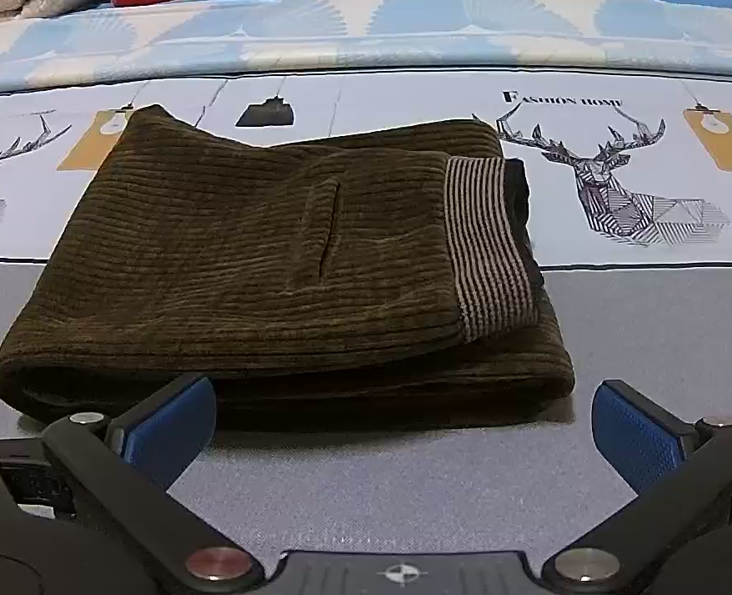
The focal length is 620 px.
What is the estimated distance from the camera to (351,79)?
0.648 m

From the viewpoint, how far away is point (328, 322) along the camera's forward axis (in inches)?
11.78

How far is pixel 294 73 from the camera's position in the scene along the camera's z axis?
0.670 meters

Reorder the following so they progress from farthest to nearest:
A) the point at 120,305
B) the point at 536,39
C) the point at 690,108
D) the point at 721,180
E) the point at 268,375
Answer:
the point at 536,39 > the point at 690,108 > the point at 721,180 > the point at 120,305 > the point at 268,375

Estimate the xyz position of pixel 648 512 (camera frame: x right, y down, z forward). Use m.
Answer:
(0.034, 0.027, 0.068)

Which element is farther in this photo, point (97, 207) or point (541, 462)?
point (97, 207)

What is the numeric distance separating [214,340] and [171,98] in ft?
1.475

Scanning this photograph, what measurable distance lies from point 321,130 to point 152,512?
1.749 feet

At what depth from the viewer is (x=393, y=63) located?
677 mm

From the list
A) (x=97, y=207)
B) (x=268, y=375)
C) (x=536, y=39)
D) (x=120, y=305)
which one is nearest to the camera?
(x=268, y=375)

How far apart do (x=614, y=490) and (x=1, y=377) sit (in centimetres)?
33.7

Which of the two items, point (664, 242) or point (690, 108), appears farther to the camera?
point (690, 108)

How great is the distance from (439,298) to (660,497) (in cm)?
23.0

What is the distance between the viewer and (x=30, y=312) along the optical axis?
1.131ft

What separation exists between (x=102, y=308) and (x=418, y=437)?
197mm

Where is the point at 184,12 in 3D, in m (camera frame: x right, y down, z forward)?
(-0.281, -0.422, 0.845)

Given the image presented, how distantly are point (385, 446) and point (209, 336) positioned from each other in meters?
0.107

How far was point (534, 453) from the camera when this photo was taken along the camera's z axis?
12.33 inches

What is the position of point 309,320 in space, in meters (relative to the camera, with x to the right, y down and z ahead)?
(-0.028, 0.011, 0.308)

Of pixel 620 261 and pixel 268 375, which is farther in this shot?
pixel 620 261

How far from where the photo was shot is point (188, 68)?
696 millimetres

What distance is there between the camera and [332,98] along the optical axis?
0.620 metres

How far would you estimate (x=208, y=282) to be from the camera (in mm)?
356
